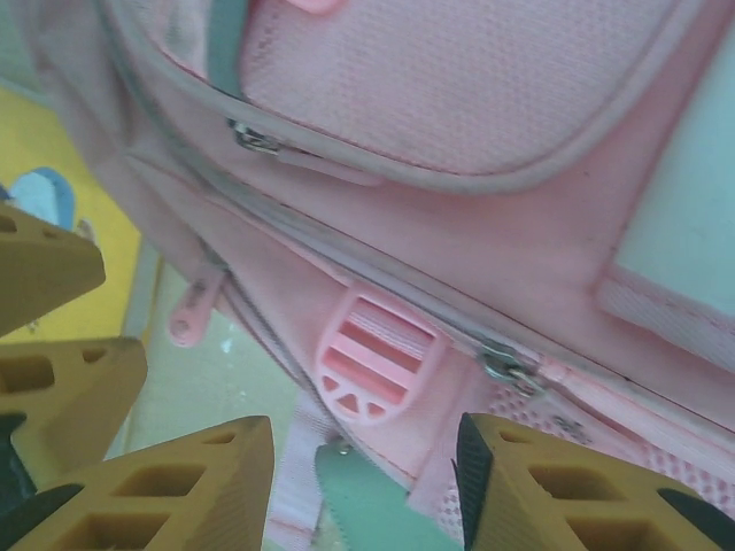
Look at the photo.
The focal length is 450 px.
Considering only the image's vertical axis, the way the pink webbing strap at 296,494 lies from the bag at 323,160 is down.
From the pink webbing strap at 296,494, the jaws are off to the right as seen in the photo.
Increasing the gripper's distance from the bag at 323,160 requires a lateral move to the right.
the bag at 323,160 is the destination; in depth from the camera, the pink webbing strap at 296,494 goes closer
